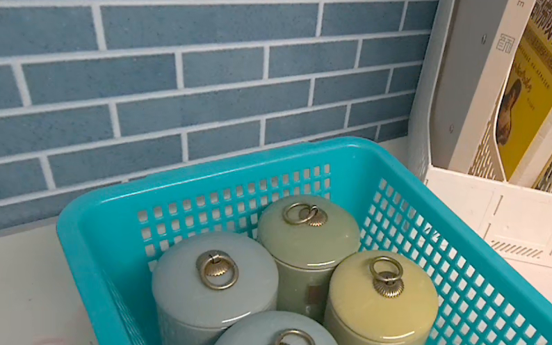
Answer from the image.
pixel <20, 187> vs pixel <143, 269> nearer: pixel <143, 269>
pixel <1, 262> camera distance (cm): 46
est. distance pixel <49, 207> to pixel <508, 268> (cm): 44
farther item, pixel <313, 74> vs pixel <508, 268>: pixel <313, 74>
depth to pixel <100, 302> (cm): 29
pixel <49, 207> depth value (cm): 52
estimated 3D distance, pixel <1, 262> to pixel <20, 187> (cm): 7
